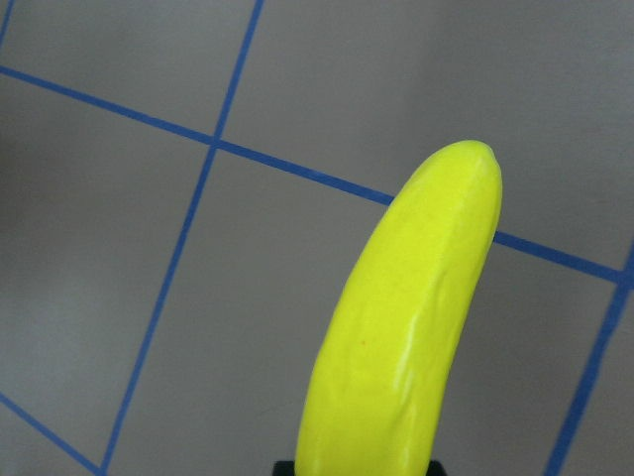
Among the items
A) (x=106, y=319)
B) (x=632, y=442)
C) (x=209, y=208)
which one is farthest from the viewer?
(x=106, y=319)

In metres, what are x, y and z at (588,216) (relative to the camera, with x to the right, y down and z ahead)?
(0.213, -0.015, 0.358)

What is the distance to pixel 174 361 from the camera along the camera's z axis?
495 millimetres

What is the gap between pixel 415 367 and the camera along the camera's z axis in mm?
123

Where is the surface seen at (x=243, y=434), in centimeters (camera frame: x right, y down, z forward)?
(-7.4, 19.9, 45.8)

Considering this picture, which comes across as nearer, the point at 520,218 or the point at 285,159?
the point at 520,218

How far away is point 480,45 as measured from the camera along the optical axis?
0.40 meters

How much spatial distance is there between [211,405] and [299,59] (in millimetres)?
367

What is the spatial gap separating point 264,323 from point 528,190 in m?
0.27

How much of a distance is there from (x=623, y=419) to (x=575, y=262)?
0.12m

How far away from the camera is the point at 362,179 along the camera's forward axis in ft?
1.41

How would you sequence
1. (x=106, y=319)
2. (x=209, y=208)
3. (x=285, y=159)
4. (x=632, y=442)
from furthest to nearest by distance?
(x=106, y=319) → (x=209, y=208) → (x=285, y=159) → (x=632, y=442)

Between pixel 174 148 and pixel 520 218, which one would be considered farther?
pixel 174 148

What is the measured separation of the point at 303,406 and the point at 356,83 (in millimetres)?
312

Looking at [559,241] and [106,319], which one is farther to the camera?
[106,319]

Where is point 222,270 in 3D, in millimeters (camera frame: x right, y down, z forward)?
(-100, 36, 480)

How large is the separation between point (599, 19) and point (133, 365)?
1.840 feet

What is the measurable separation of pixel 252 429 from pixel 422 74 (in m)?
0.38

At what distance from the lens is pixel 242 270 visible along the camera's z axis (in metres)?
0.47

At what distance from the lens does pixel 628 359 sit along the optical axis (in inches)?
13.46

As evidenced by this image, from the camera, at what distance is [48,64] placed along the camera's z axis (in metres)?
0.60

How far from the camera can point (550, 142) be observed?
0.37 m

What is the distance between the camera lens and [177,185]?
509mm
